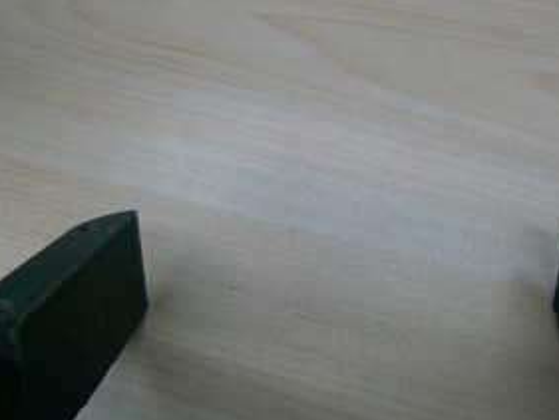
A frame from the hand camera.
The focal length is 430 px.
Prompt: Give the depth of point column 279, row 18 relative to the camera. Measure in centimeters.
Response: 10.3cm

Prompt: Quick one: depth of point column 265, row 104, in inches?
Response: 3.6in

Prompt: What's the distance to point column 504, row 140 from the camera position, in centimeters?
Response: 8.4cm

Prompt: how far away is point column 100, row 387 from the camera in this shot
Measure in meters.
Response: 0.067m

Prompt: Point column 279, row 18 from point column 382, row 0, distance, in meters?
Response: 0.026m

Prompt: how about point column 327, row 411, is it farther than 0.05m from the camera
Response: Yes

